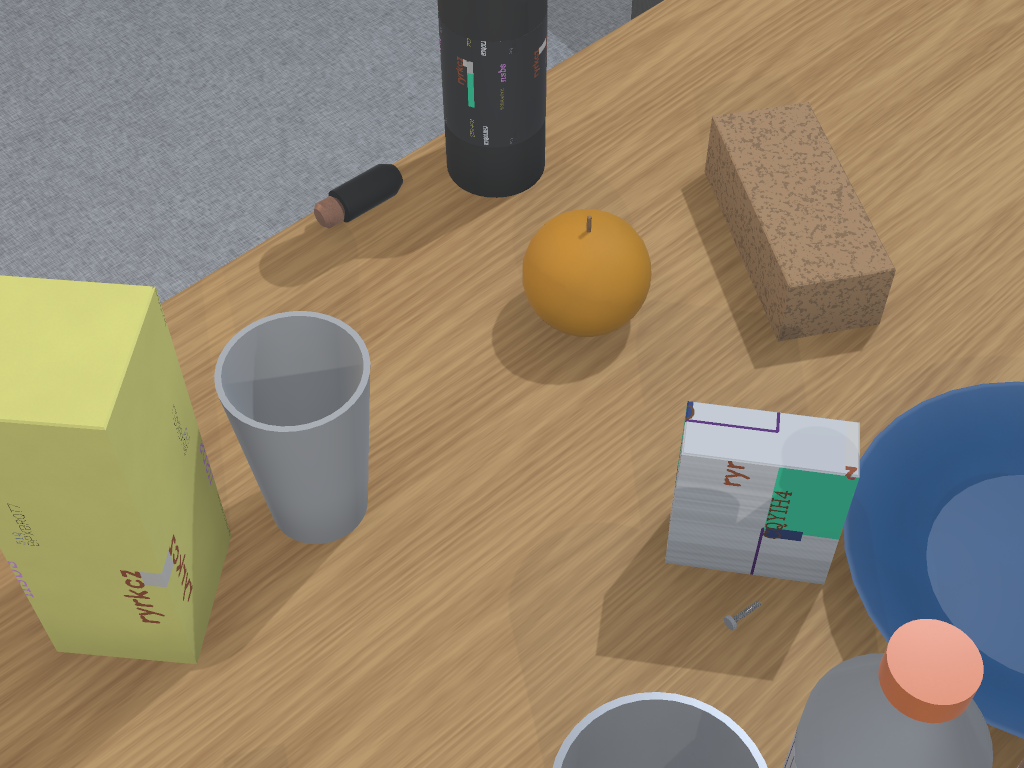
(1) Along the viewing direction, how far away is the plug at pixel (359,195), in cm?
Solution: 81.7
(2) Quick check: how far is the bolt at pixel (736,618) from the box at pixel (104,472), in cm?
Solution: 29.9
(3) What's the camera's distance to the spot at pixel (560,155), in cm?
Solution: 86.3
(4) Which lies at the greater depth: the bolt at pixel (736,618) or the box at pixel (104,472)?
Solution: bolt
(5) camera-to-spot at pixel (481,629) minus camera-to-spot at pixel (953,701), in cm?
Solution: 22.7
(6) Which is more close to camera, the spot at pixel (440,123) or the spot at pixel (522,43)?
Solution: spot at pixel (522,43)
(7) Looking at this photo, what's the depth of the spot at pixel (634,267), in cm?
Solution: 73.3
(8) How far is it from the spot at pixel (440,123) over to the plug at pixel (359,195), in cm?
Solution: 134.3
